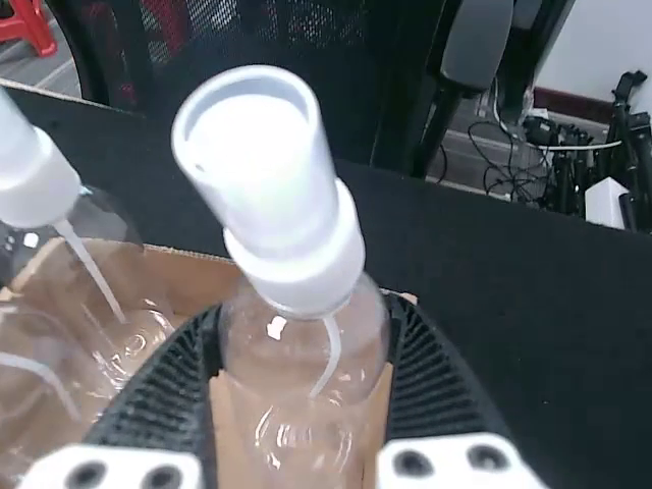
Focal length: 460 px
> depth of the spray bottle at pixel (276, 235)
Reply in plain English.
The depth of the spray bottle at pixel (276, 235) is 3.0 in.
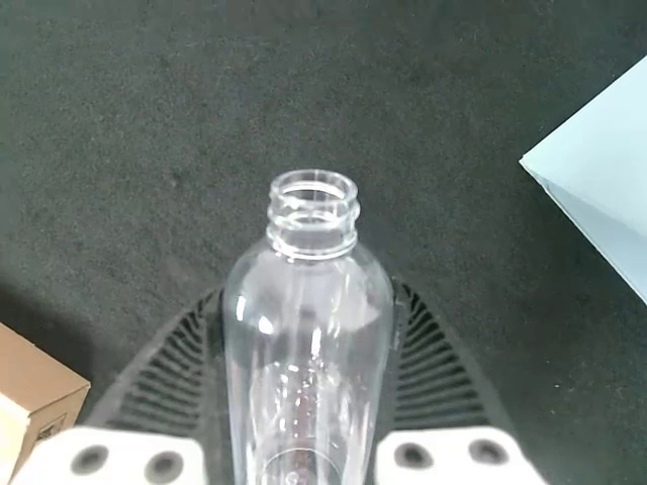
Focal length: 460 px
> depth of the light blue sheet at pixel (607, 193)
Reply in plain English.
The depth of the light blue sheet at pixel (607, 193) is 8.9 in.
